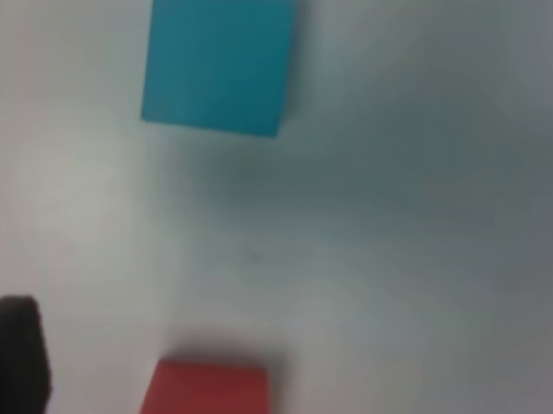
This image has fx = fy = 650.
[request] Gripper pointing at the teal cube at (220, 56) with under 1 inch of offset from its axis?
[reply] nope
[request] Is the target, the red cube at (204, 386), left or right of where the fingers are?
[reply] left
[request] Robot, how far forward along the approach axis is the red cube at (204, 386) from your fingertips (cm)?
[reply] about 7.2 centimetres
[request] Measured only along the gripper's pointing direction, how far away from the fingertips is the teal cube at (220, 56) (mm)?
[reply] about 81 millimetres
